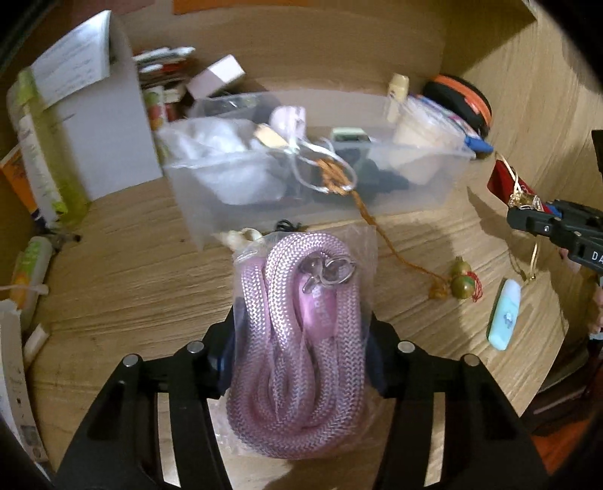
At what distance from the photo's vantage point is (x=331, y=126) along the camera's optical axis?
0.924 feet

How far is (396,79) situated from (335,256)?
399 millimetres

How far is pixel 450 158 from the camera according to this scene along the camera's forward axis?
0.532ft

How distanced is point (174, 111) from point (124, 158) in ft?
0.266

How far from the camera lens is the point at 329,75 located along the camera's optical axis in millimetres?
324

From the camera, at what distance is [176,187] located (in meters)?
0.121

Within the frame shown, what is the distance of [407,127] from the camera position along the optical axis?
0.552ft

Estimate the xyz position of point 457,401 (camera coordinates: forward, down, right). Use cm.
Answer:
(5.1, 5.3, 5.2)

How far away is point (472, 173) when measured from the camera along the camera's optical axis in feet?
0.950

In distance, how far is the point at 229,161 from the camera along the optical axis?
0.398ft

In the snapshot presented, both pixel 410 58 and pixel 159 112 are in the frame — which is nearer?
pixel 159 112

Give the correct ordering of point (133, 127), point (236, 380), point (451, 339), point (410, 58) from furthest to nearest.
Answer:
1. point (410, 58)
2. point (133, 127)
3. point (451, 339)
4. point (236, 380)

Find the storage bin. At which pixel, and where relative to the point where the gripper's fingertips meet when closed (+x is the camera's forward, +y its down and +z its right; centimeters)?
[414, 188], offset (5.5, -8.4, 10.2)

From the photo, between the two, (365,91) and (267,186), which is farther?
(365,91)

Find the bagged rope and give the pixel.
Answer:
[297,346]

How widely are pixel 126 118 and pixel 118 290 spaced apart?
0.179m

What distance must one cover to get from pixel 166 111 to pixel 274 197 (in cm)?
18.8

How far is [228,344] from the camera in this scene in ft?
0.262

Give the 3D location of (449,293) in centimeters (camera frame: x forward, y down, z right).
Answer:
(15.2, 3.9, 11.6)
